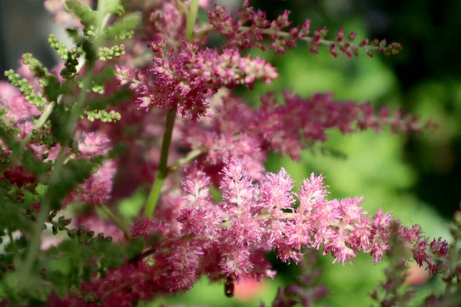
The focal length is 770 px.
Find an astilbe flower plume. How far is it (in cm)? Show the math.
Pixel: (282, 127)
Endpoints: (183, 136), (429, 122)
Apparent span = √((429 − 183)² + (136 − 122)²) = 246 px
Real span ≈ 11.7 cm
Depth = focal length × real span / apparent span = 770 × 11.7 / 246 = 36.6 cm
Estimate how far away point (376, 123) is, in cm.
39.4
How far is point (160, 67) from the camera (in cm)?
27.6
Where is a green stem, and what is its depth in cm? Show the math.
Pixel: (42, 219)
Endpoints: (25, 278), (64, 147)
Apparent span = √((64 − 25)² + (278 − 147)²) = 137 px
Real span ≈ 4.3 cm
Depth = focal length × real span / apparent span = 770 × 4.3 / 137 = 24.2 cm
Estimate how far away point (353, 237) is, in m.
0.283
